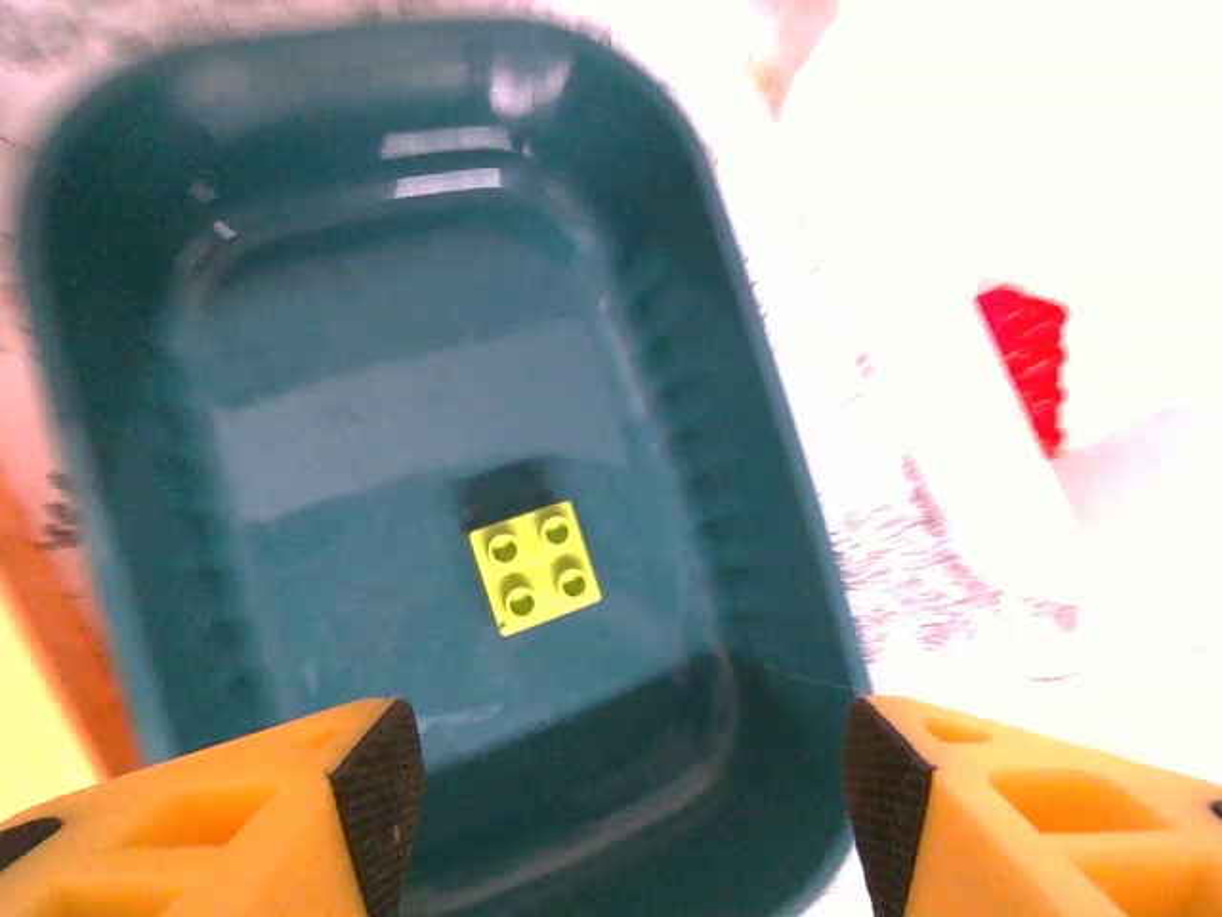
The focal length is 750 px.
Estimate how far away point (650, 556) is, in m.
0.249
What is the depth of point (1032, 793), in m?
0.069
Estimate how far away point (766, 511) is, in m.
0.214
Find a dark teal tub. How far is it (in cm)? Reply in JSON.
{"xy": [384, 291], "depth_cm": 23.4}
